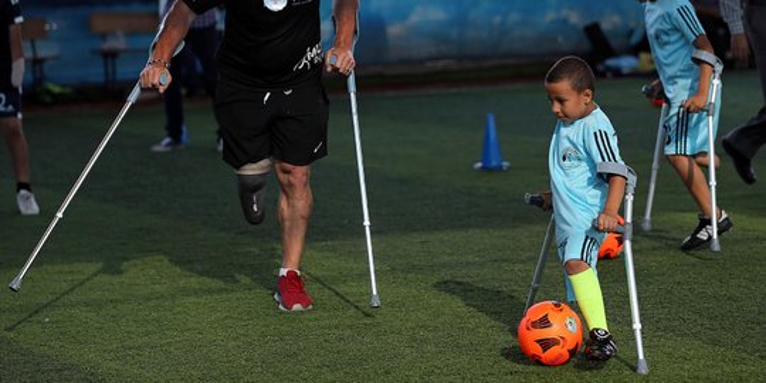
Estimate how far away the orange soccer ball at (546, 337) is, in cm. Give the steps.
Endpoints: (516, 333), (583, 333)
True size: about 28.3 cm
Size in the image = 583 - 516 = 67 px
Focal length: about 2110 px
Depth = focal length * true size / size in the image = 2110 * 28.3 / 67 = 891.2 cm
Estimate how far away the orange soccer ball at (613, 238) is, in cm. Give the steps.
Endpoints: (623, 218), (599, 259)
True size: about 28.0 cm
Size in the image = sqrt((623 - 599)^2 + (259 - 218)^2) = 48 px
Depth = focal length * true size / size in the image = 2110 * 28.0 / 48 = 1230.8 cm
